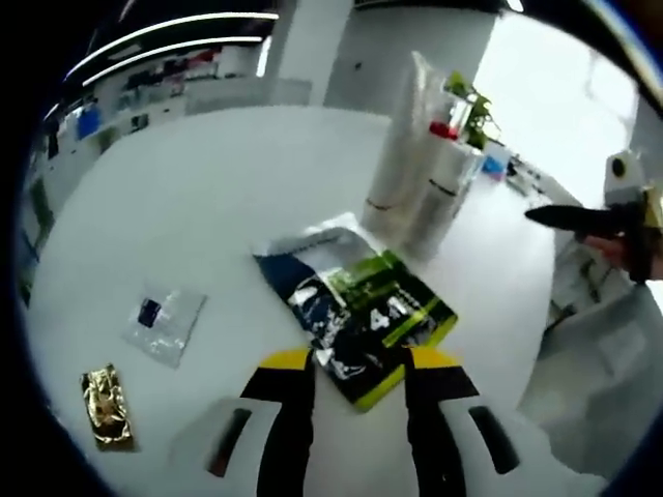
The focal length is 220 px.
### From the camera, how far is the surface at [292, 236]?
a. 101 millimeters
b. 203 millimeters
b

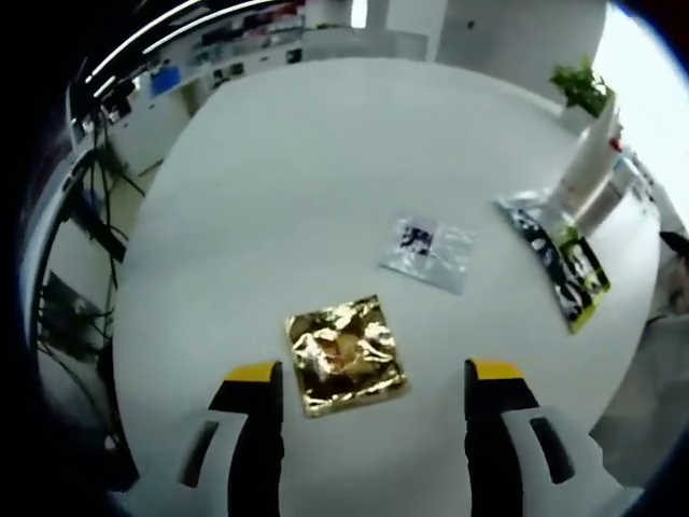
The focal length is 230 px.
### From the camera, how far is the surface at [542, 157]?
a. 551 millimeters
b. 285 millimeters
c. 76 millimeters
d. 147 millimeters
b

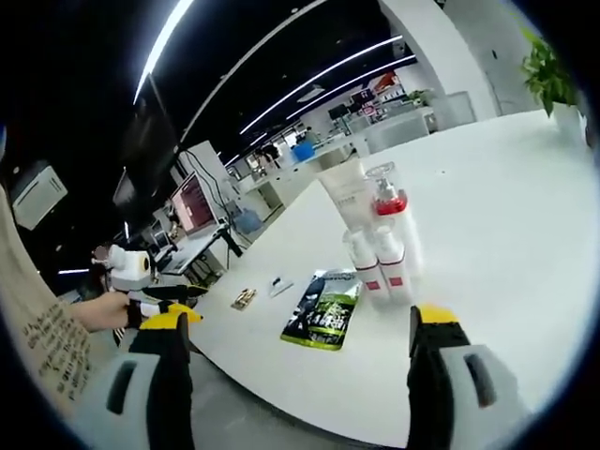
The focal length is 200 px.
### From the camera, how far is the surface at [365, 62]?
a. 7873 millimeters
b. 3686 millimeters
b

